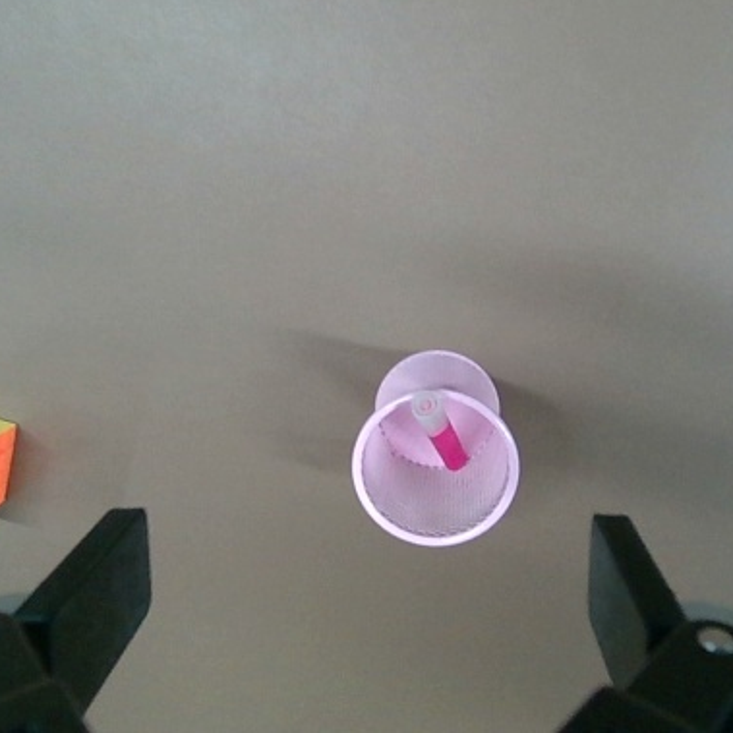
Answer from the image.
(1) would 12 centimeters of forward travel leave the gripper short of the pink cup @ <434, 498>
Solution: Yes.
(2) Where is the pink cup @ <434, 498> left-right relative to the gripper fingers, and how far? In cm, please. Use signs: + is right.
Solution: 2.0
